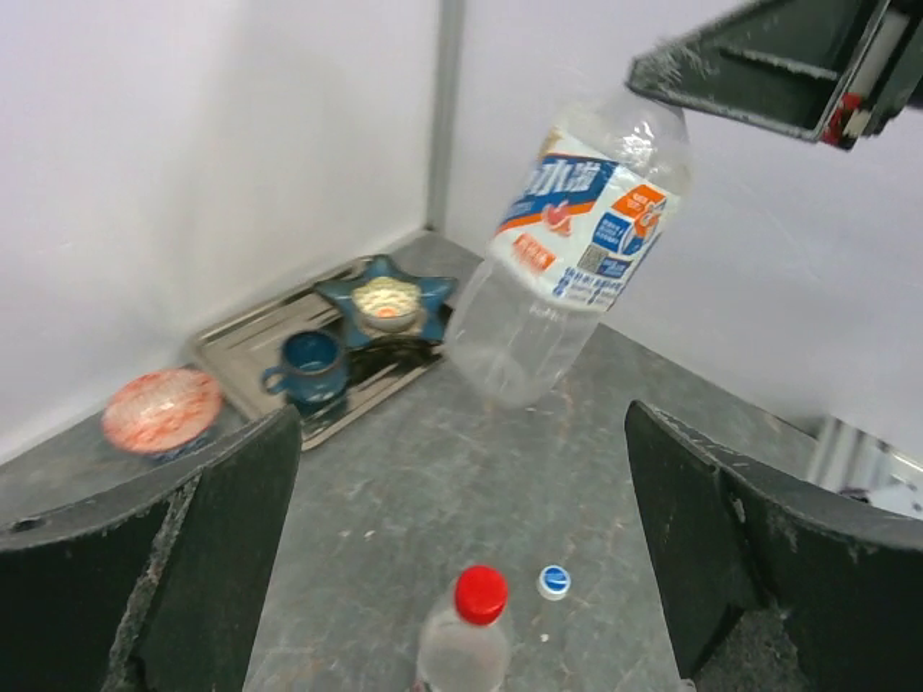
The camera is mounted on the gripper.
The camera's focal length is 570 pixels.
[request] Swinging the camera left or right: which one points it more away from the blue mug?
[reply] right
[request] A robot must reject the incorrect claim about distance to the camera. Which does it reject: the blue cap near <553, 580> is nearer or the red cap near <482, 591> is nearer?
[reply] the blue cap is nearer
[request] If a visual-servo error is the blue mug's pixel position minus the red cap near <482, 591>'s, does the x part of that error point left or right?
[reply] left
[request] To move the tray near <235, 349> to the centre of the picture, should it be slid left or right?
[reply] right
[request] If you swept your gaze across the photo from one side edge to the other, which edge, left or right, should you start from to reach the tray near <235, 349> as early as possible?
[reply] left
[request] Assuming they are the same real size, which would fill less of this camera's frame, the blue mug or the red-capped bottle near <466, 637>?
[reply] the blue mug
